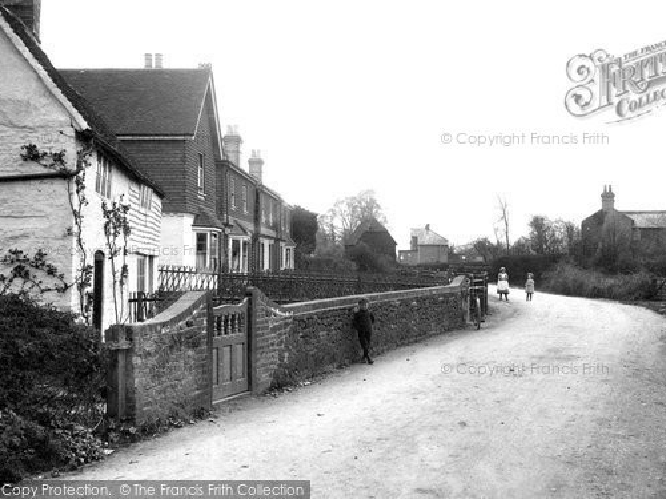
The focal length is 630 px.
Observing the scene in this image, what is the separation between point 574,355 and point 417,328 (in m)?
5.04

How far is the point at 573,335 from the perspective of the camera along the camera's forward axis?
60.4ft

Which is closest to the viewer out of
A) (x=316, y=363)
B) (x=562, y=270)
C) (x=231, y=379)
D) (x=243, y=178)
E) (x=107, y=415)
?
(x=107, y=415)

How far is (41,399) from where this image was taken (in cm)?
701

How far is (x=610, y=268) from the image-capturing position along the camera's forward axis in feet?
157

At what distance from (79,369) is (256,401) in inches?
128

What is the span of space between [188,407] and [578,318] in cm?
1909

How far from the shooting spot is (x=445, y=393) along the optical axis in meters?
10.5

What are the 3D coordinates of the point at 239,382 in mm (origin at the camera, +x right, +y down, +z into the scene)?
(-1487, 2111, 10069)

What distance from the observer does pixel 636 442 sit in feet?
24.9

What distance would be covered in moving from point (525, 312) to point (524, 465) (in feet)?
72.0

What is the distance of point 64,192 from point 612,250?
152 feet

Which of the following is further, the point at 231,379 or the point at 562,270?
the point at 562,270

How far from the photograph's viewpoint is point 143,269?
17863 millimetres

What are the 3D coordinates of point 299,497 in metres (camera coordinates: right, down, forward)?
(-0.31, 2.27, 5.82)

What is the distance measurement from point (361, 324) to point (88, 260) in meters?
5.76

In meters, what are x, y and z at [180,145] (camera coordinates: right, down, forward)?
(-5.88, -4.01, 24.57)

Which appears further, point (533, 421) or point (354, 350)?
point (354, 350)

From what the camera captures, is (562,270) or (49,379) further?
(562,270)

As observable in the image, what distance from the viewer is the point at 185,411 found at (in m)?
8.51

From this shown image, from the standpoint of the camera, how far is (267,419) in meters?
8.74

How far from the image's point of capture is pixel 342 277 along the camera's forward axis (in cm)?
2290

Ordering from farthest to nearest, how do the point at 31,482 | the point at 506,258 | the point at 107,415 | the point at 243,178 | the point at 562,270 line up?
the point at 506,258 > the point at 562,270 > the point at 243,178 > the point at 107,415 > the point at 31,482
